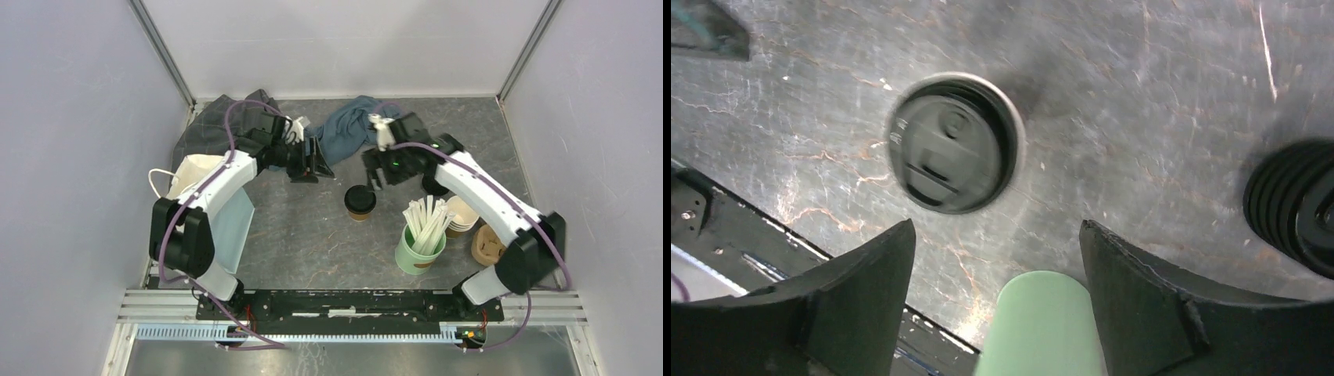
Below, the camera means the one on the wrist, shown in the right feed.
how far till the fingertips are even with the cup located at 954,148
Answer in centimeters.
6.5 centimeters.

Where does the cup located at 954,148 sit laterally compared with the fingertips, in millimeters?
26 millimeters to the left.

